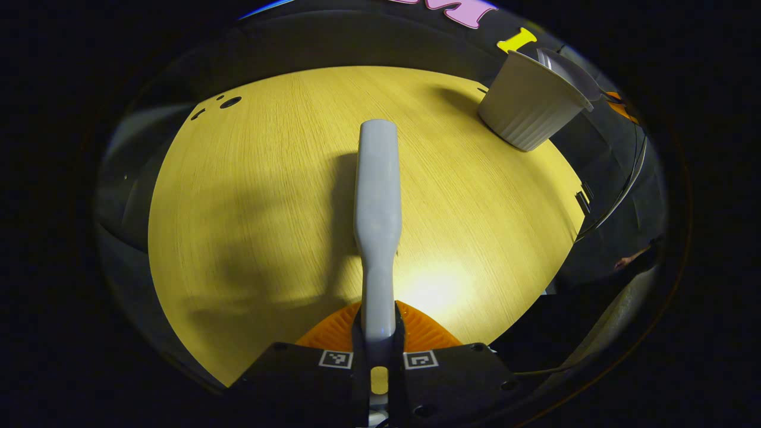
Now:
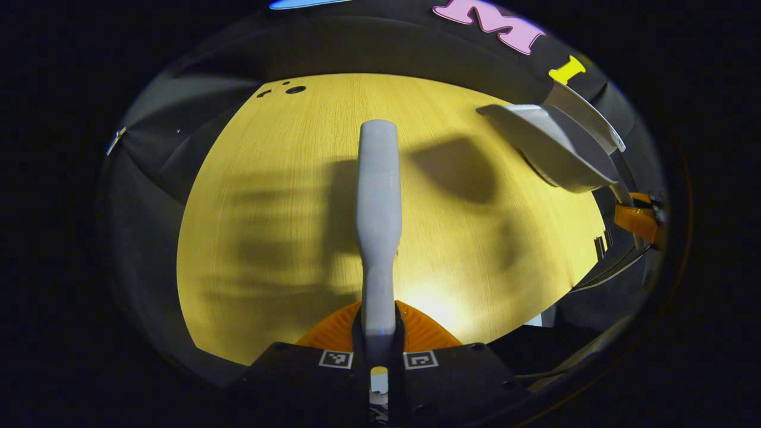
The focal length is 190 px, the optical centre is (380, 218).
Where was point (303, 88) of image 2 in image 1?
[238, 99]
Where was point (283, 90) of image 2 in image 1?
[217, 106]
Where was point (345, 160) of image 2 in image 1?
[297, 169]
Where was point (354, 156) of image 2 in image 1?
[307, 162]
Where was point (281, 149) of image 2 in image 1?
[224, 170]
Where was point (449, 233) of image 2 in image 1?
[436, 227]
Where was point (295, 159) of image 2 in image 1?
[241, 178]
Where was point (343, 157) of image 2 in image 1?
[294, 167]
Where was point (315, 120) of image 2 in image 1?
[256, 129]
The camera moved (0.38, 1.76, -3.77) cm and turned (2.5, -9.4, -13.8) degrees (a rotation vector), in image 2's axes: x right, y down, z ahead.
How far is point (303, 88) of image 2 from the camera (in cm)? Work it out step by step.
Same point in image 1: (238, 99)
Lens distortion: too large to triangulate
Estimated depth ~ 33.7 cm
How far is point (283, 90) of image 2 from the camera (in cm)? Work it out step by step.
Same point in image 1: (217, 106)
Lens distortion: too large to triangulate
Estimated depth ~ 32.9 cm
